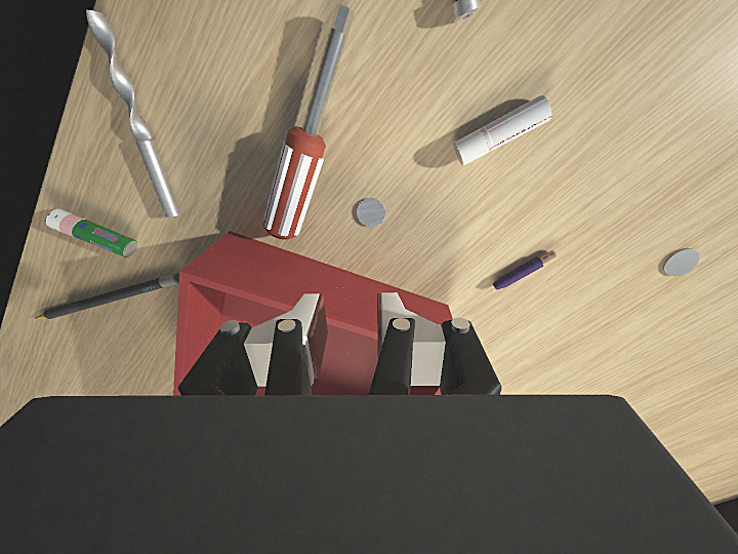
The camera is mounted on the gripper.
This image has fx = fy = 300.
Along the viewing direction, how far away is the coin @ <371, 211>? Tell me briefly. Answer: Roughly 8 in.
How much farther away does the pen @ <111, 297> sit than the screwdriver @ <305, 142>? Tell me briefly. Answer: Close to 3 in.
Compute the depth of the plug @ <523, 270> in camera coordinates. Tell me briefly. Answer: Somewhere near 8 in.
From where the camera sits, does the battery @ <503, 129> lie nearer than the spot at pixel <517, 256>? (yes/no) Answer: yes
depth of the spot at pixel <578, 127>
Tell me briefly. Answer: About 7 in.
